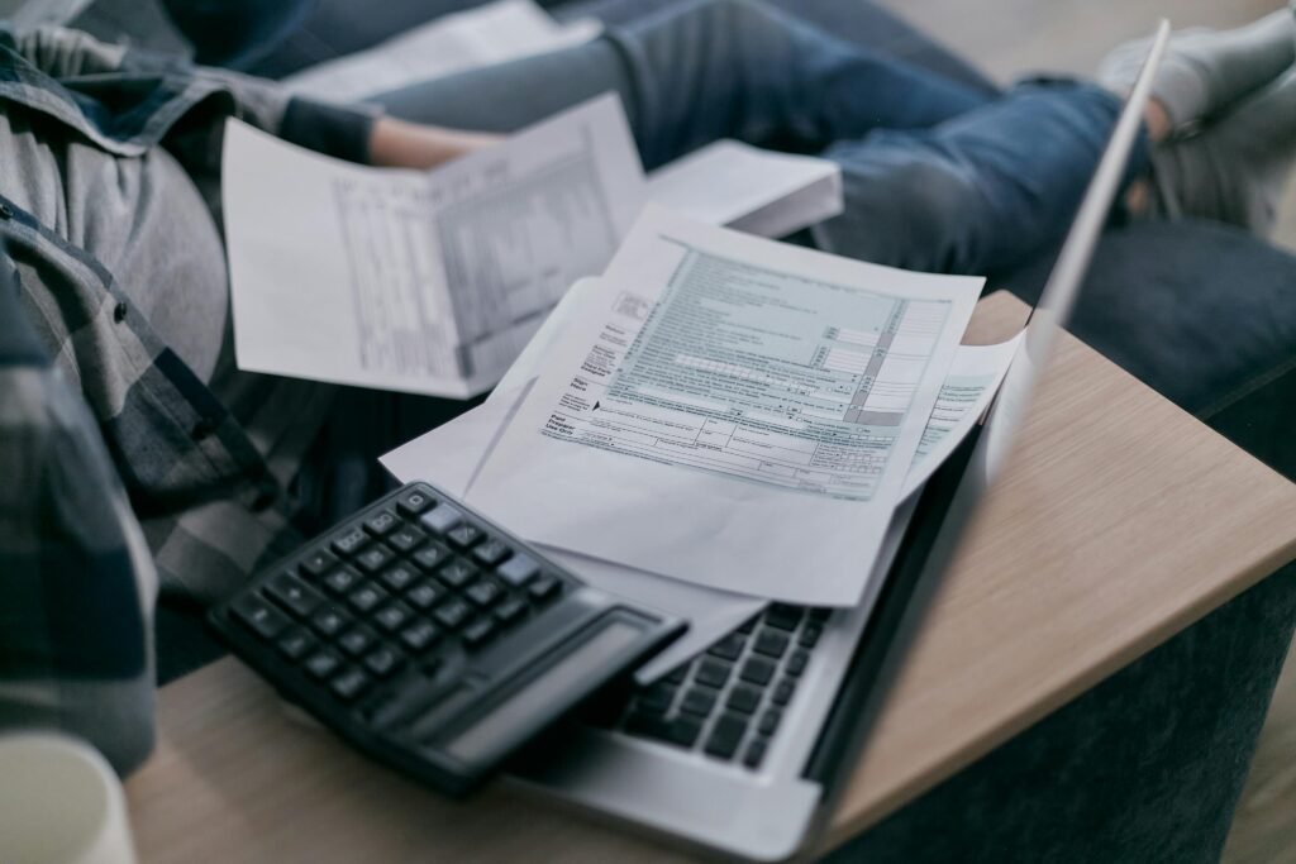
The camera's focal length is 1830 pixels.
### From where this photo was taken, how far away is the black calculator?
0.895 m.

### Tell me how far into the scene the laptop keyboard sits, measured from the camera.
0.890 m.

### Please tell me the depth of the white paper document at pixel <729, 414> as seen from the camera.
1.019 m.

### what is distance of point <251, 305> to the camera
1.286 m.

### In terms of depth, which comes first from the camera: point <724, 423> or point <284, 171>?
Point <724, 423>.

### Please estimate how far the black calculator at pixel <436, 635> lies from the white paper document at pixel <729, 414>.
0.223 m.

### Between point <284, 171> and the laptop keyboard at pixel <732, 690>, what's the distance?
0.676 m.

